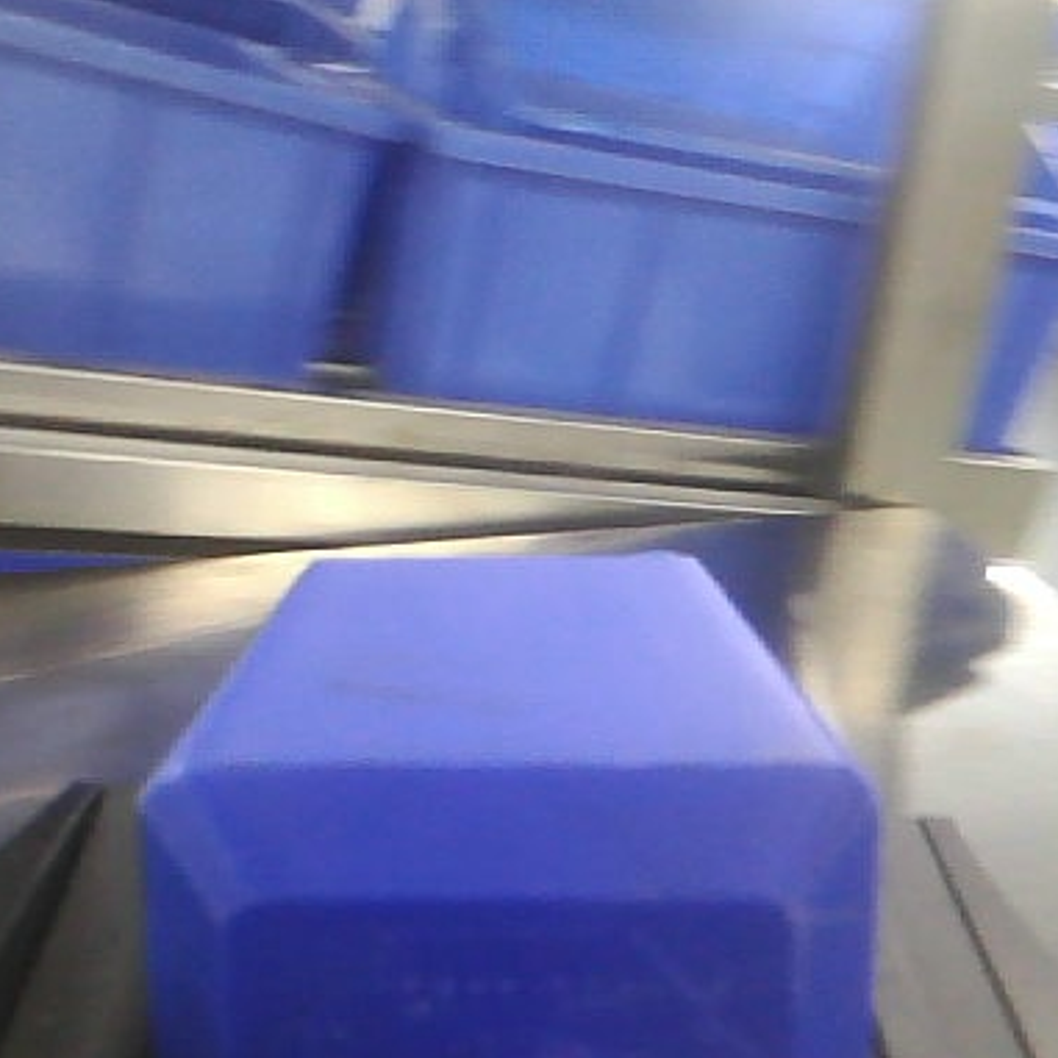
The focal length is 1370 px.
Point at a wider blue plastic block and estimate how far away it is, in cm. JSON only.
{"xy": [512, 848], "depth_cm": 7.7}
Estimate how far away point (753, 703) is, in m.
0.09
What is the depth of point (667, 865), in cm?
7.7
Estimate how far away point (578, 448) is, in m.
0.79
